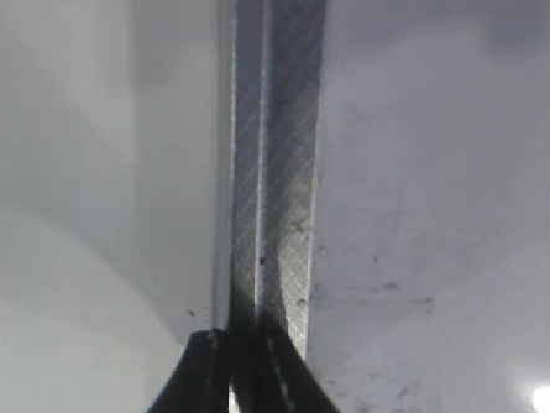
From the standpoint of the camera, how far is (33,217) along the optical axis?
11.4cm

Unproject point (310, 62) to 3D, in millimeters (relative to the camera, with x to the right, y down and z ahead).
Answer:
(6, -25, 107)

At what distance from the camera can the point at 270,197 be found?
113mm

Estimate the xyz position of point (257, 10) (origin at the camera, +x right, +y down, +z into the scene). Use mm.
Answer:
(-3, -33, 104)

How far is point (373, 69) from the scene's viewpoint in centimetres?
11.0

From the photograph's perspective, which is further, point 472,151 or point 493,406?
point 493,406

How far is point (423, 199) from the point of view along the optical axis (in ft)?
0.392

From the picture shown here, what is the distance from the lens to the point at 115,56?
0.354 feet

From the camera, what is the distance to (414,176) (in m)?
0.118

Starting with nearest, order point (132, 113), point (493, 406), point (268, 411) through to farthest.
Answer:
1. point (268, 411)
2. point (132, 113)
3. point (493, 406)

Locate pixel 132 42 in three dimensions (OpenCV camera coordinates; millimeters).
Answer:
(-25, -29, 108)

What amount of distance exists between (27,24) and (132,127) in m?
0.025

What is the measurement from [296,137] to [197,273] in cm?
3.6

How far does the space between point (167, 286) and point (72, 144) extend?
3.5 centimetres

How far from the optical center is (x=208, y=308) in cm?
12.7

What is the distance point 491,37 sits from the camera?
0.113 m

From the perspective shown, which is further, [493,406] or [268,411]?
[493,406]

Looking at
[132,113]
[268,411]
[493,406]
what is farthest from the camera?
[493,406]

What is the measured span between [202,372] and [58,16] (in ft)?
0.214

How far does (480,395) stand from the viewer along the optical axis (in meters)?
0.138

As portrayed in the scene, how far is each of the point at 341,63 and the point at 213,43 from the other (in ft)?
0.077

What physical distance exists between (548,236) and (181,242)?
0.244 ft
